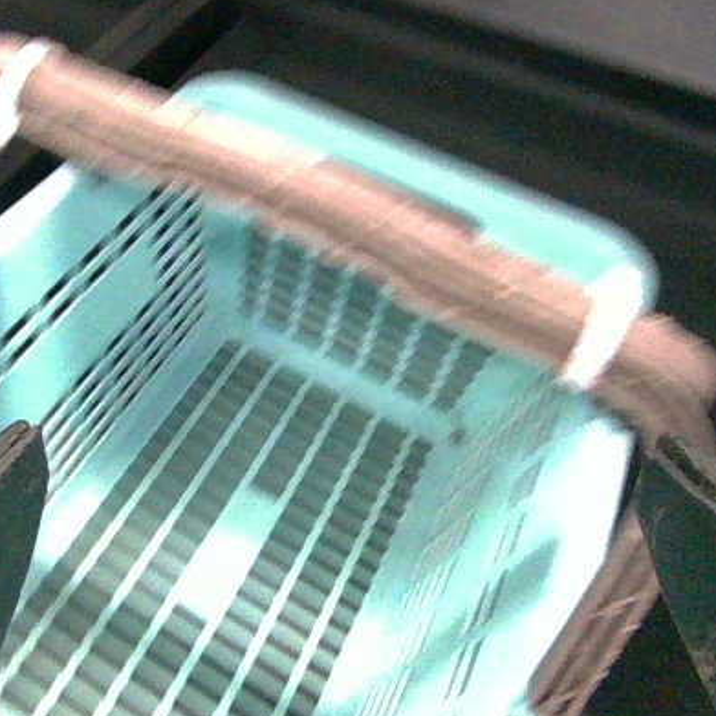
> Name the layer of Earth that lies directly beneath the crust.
The mantle
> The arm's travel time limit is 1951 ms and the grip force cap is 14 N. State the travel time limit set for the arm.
The travel time limit is 1951 ms.
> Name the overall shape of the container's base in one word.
Rectangular
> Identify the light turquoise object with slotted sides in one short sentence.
It is a basket.
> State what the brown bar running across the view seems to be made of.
Wood or a wood-like material
> Is the pointing axis of your fingers within 1 cm of the spot @ (x=330, y=215)?
No
> How far in front of the tool tip does the spot @ (x=330, y=215) sit along the tool axis, ignoring sideways offset?
13.0 cm
